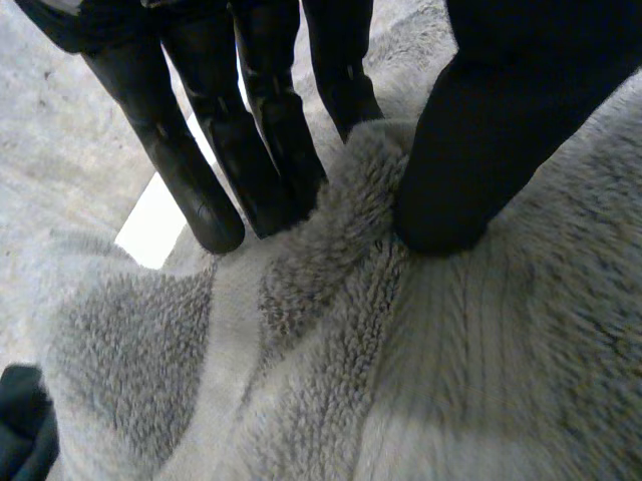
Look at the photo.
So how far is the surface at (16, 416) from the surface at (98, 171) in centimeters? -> About 40.3 cm.
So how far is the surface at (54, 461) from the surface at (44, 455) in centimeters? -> About 0.5 cm.
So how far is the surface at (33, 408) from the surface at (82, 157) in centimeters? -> About 40.3 cm.
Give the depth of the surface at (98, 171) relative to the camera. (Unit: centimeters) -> About 51.5 cm.
